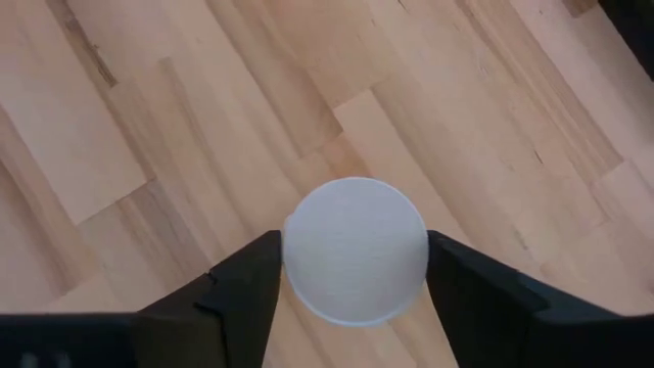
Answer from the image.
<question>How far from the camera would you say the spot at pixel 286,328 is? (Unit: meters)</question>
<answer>About 0.162 meters from the camera.</answer>
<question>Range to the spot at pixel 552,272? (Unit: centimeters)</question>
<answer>I'd say 16.9 centimeters.</answer>
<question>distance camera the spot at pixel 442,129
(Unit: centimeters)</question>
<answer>Approximately 17.2 centimeters.</answer>
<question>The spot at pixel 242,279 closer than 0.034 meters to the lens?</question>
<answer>No.</answer>
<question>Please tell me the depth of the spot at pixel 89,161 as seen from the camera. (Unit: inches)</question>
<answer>Looks like 6.5 inches.</answer>
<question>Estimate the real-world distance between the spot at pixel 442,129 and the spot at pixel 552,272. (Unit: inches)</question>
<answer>Straight line: 3.6 inches.</answer>
